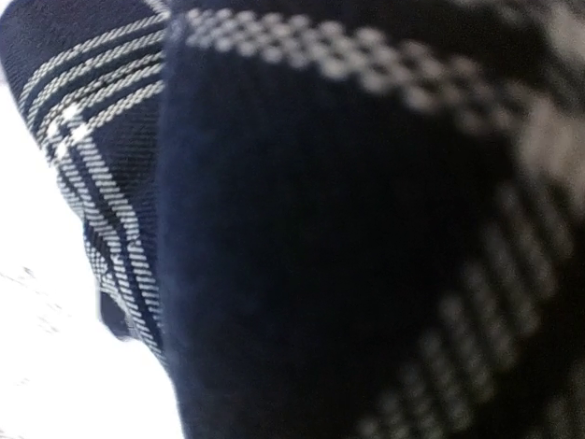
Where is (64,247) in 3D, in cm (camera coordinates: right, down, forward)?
(-19.9, 2.6, 23.3)

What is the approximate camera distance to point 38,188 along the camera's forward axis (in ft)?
0.770

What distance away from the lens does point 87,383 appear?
0.216 m

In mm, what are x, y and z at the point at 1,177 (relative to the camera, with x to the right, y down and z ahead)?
(-288, -41, 226)

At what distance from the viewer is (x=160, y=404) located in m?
0.228

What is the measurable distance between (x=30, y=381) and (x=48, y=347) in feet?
0.147

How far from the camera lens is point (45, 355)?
21.1cm

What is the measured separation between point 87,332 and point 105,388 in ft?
0.168

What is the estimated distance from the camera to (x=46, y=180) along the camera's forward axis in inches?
9.35

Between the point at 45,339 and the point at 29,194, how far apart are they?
0.135m

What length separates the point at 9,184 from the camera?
8.95 inches

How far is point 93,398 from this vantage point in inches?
8.46

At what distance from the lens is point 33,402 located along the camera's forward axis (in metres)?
0.198

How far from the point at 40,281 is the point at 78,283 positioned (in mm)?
42
